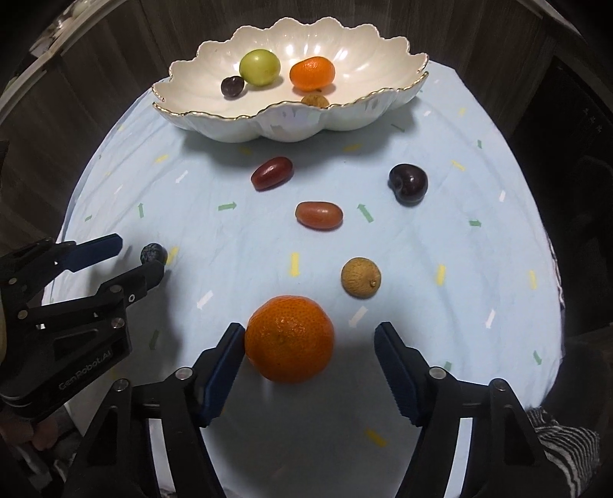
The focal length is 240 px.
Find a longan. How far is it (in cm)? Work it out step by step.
Location: (361, 277)
Endpoints: (358, 298), (363, 257)
Size in the image = √((363 − 358)² + (298 − 257)²) = 41 px
Physical size ≈ 2.3 cm
Distance = focal length × physical size / size in the image = 240 × 2.3 / 41 = 13.5 cm
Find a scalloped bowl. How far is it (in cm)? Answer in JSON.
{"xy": [268, 123], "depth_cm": 12.9}
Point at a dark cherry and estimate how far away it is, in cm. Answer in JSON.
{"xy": [408, 183], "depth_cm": 14.7}
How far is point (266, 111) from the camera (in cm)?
11.6
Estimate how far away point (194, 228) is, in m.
0.164
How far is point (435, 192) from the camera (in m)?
0.162
